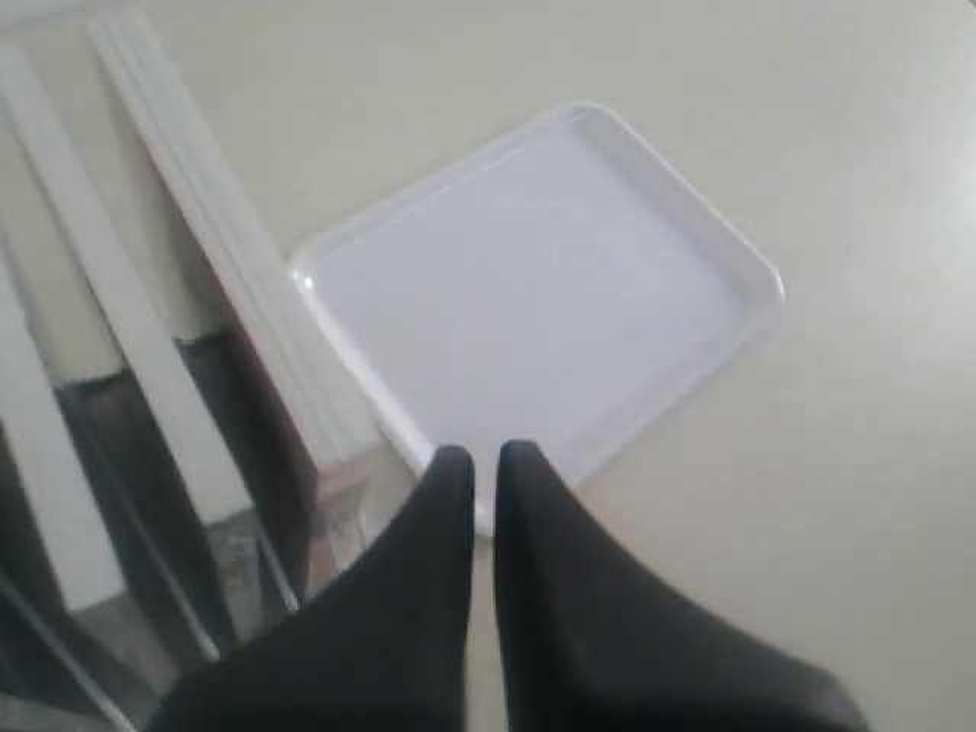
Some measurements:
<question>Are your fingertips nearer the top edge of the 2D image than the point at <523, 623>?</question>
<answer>Yes.</answer>
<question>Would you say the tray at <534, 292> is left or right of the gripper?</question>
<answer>For the tray at <534, 292>, it's right.</answer>
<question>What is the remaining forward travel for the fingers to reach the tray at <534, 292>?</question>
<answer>The tray at <534, 292>: 32.1 centimeters.</answer>
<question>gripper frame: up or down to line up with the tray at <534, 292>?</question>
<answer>Shift down.</answer>
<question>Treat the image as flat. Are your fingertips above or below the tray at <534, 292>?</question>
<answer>The fingertips appear below the tray at <534, 292> in the image.</answer>
